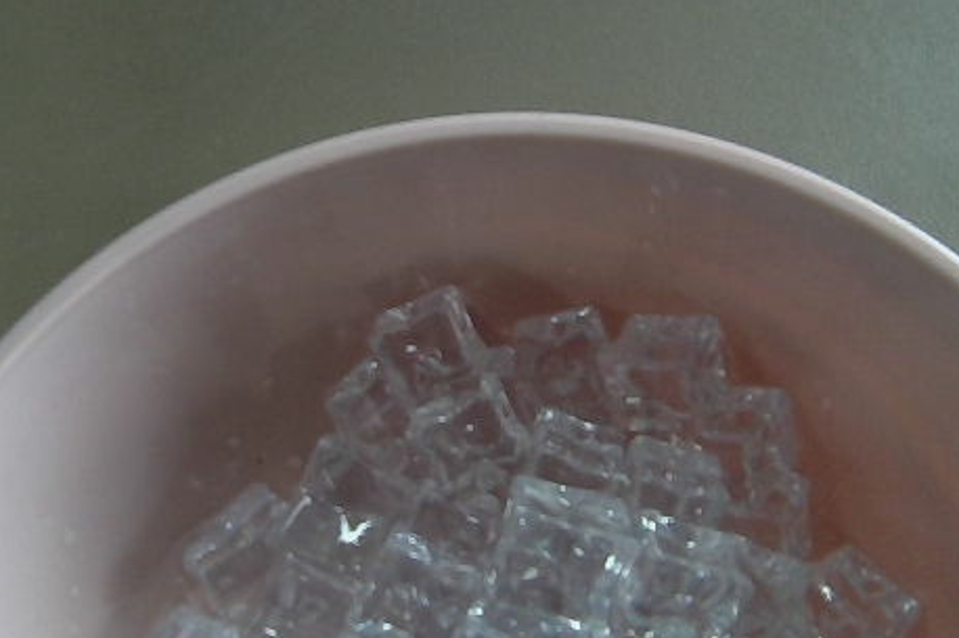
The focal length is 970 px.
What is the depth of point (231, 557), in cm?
19.9
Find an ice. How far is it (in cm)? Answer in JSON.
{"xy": [229, 559], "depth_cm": 19.8}
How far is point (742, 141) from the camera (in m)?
0.23
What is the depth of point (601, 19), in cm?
23.9
